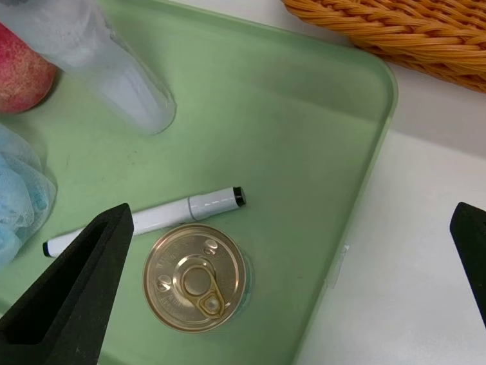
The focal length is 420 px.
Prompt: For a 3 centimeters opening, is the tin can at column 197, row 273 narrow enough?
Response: Nope.

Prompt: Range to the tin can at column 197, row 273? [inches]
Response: Around 10.2 inches.

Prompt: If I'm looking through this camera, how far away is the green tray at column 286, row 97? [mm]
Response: Around 302 millimeters.

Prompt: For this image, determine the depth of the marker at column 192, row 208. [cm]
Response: Around 28.5 centimeters.

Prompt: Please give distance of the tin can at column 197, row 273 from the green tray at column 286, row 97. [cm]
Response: Around 14.3 centimeters.

